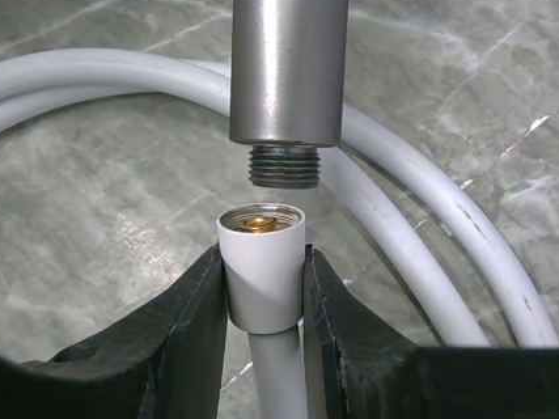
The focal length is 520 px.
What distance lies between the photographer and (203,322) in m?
0.104

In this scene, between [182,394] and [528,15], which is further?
[528,15]

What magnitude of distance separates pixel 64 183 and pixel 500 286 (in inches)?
7.32

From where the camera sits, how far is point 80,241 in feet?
0.734

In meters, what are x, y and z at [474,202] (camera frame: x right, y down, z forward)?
(0.076, -0.003, 0.199)

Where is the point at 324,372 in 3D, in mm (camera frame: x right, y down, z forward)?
(6, 22, 71)

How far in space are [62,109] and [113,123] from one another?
0.085ft

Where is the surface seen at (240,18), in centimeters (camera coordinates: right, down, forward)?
(-1.0, -4.9, 13.1)

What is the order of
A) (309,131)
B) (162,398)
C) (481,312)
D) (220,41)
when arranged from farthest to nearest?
(220,41) → (481,312) → (309,131) → (162,398)

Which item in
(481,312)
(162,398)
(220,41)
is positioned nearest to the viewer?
(162,398)

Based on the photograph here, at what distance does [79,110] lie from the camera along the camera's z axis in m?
0.231

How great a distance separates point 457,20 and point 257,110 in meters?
0.130

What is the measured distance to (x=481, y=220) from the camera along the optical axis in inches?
7.61

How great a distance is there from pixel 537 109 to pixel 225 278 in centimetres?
15.2

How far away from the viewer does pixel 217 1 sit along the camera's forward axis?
22.9 centimetres

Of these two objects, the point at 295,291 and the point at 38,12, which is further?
the point at 38,12

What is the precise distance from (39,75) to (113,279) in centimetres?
8.9

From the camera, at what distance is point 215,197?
219 mm

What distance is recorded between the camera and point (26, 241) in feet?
0.743

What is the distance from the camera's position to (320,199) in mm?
214

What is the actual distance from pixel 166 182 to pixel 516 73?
15.4 centimetres

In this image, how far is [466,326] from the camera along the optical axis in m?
0.189

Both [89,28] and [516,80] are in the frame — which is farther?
[89,28]
